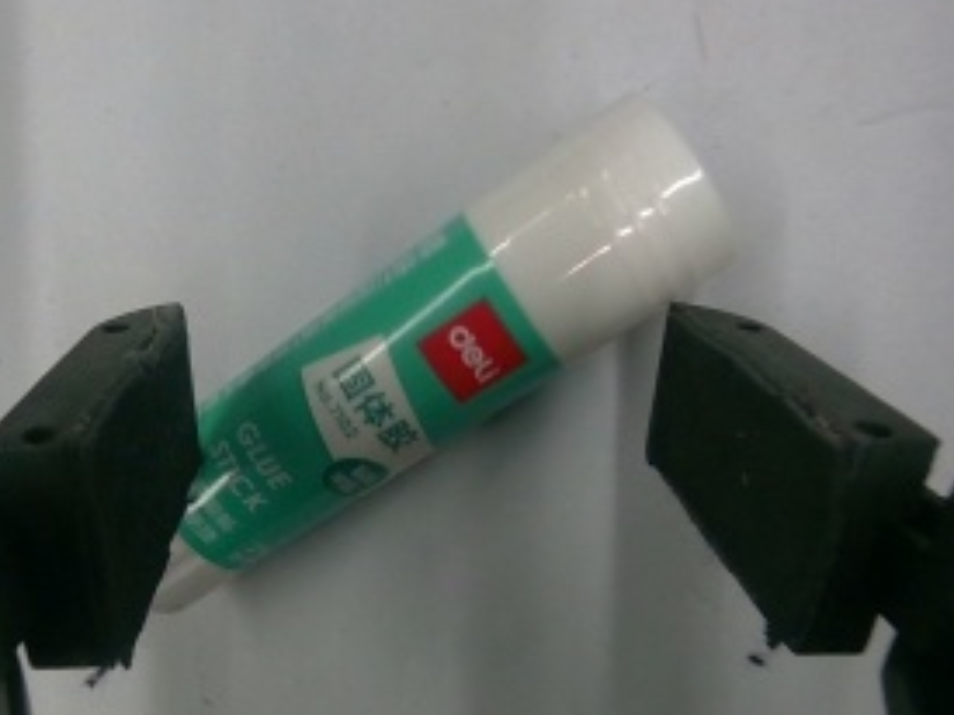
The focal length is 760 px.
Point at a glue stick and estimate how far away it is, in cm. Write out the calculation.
Pixel: (438, 383)
Edges: (359, 288), (460, 433)
Size in pixels = √((460 - 359)² + (433 - 288)²) = 177 px
True size ≈ 2.3 cm
Distance from the camera = focal length × true size / size in pixels = 760 × 2.3 / 177 = 9.9 cm
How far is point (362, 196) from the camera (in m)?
0.120
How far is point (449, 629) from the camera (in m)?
0.120
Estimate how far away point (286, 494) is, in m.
0.103
